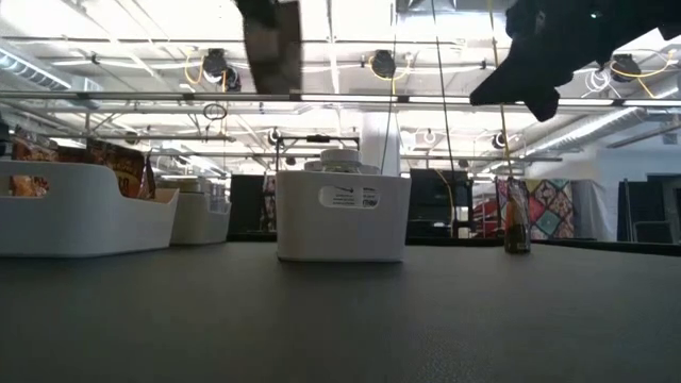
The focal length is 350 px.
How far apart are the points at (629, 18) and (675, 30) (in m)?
0.059
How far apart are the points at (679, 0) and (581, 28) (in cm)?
8.7
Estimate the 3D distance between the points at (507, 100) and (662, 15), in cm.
15.6
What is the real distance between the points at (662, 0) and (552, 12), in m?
0.134
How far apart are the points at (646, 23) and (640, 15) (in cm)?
1.3
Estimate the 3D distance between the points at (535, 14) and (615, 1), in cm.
7.0
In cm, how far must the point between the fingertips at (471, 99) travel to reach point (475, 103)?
0.7
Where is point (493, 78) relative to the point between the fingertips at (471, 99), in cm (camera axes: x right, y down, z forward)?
1.8, -2.0, -1.6
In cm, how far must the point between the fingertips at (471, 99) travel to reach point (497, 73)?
3.7
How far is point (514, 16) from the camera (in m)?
0.409
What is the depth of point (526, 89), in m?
0.394
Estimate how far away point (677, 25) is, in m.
0.351
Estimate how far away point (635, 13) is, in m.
0.343
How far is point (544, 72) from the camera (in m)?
0.358
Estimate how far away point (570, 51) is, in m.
0.356
